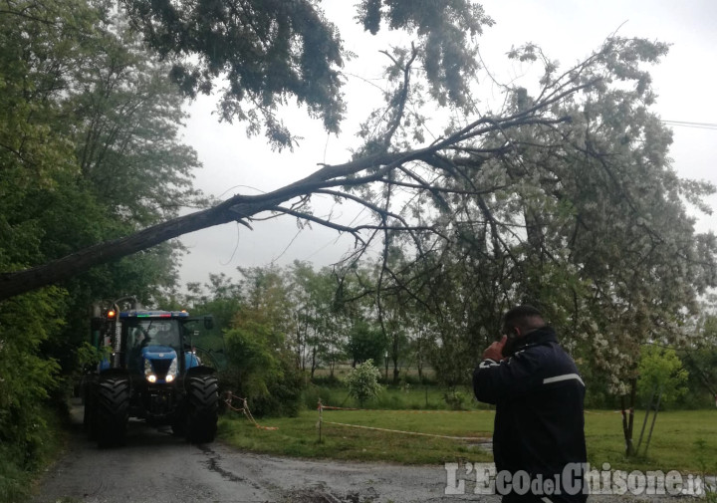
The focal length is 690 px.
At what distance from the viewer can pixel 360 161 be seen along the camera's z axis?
877 centimetres

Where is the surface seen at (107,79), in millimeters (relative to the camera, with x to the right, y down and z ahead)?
(-8696, -5958, 24031)

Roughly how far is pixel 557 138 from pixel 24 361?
8898 mm

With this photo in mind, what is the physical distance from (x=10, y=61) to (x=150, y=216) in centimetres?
1137

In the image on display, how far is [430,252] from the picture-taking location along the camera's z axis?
9.11 meters

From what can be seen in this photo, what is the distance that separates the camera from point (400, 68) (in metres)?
9.25

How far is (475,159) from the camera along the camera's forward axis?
353 inches

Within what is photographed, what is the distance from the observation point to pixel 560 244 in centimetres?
798

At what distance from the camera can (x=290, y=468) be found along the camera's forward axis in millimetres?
12453

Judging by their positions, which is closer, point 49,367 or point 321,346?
point 49,367

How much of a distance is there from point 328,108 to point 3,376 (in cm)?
628

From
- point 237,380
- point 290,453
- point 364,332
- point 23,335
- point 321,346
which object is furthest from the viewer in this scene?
point 321,346

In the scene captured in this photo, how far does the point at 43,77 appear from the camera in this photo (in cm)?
1919

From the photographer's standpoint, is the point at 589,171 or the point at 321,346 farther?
the point at 321,346

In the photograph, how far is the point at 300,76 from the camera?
33.1 feet

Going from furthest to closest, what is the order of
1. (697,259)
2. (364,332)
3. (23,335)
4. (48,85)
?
(364,332) → (48,85) → (23,335) → (697,259)

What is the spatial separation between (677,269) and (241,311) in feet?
81.0

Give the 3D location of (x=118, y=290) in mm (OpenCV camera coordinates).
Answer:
(-7614, 1230, 22000)

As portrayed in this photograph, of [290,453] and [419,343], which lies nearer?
[419,343]

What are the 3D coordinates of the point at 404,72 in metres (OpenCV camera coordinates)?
(0.61, -2.35, 9.12)

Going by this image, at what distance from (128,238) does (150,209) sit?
19103mm

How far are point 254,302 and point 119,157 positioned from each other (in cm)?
938

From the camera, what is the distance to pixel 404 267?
936 centimetres
